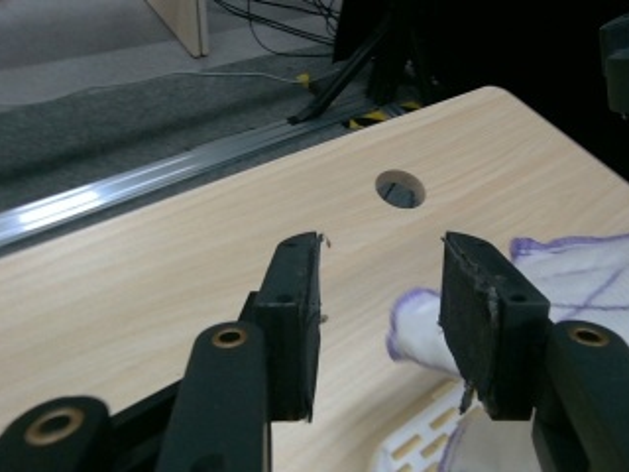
How far apart are point (187, 335) and point (142, 380) in real space, point to point (millimeters)? -> 37 mm.
Which object lies further away from the lens, point (258, 177) or point (134, 311)? -> Point (258, 177).
Guess how far point (415, 447) is from the lens. (in millimeters) -> 252 mm.
If you measured straight from point (258, 177) to point (358, 360) with a ruler, what would you get (millimeters)? -> 183 mm.
Need the farther of point (386, 111) and point (142, 380) from the camera. -> Point (386, 111).
